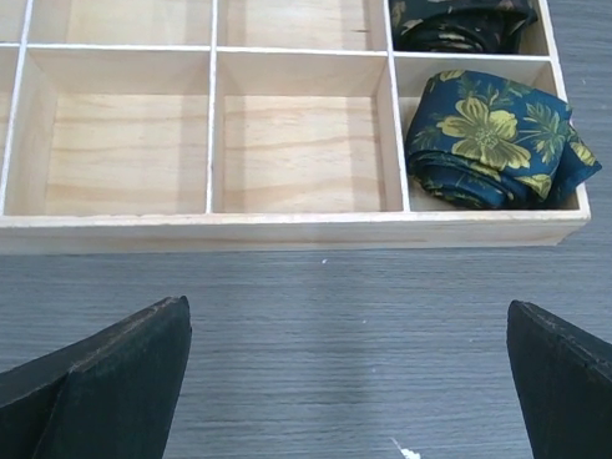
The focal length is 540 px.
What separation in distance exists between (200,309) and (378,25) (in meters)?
0.222

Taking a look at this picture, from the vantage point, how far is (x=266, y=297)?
1.095ft

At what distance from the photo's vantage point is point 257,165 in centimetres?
36.0

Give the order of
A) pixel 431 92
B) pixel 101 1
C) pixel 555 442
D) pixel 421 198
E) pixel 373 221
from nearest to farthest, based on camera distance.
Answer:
pixel 555 442 → pixel 373 221 → pixel 431 92 → pixel 421 198 → pixel 101 1

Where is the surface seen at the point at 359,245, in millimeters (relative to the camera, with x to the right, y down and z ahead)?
(35, 10, 339)

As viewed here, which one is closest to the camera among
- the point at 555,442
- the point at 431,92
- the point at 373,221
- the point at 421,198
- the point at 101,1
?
the point at 555,442

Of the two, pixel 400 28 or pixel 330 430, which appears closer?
pixel 330 430

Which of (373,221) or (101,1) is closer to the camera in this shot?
(373,221)

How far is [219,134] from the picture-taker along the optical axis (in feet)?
1.126

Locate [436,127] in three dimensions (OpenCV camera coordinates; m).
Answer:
(0.076, -0.058, 0.305)

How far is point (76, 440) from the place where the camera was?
0.092 meters

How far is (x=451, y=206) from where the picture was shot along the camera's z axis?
34.6 cm

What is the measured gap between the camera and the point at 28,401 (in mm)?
81

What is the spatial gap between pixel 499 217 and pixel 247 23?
0.755 feet

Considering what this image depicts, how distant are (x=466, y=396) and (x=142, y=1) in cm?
35.1

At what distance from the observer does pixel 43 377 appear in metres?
0.092

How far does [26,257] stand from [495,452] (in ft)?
0.998

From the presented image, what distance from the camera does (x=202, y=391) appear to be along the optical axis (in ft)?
1.032

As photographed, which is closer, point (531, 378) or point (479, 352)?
point (531, 378)

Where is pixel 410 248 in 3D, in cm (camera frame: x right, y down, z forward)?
(6.9, 1.3, 34.7)

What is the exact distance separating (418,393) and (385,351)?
0.032 meters

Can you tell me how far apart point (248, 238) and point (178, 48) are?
0.123 meters

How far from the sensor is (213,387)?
31.5 centimetres
